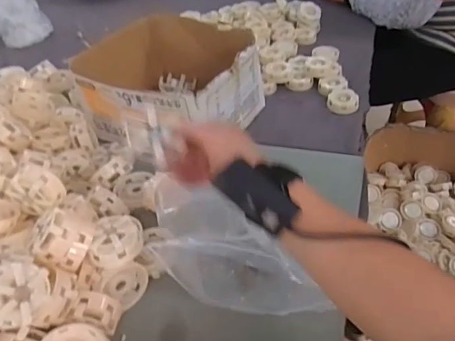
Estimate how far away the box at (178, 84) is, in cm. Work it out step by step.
Edge pixels: (73, 84), (260, 65)
Physical size ≈ 35.2 cm
Apparent size = √((260 − 73)² + (84 − 65)²) = 188 px
Focal length ≈ 430 px
Distance from the camera = focal length × physical size ÷ apparent size = 430 × 35.2 ÷ 188 = 80.5 cm
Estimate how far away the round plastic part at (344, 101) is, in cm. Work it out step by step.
Edge pixels: (326, 102), (359, 102)
Physical size ≈ 6.8 cm
Apparent size = 359 − 326 = 33 px
Distance from the camera = focal length × physical size ÷ apparent size = 430 × 6.8 ÷ 33 = 88.6 cm
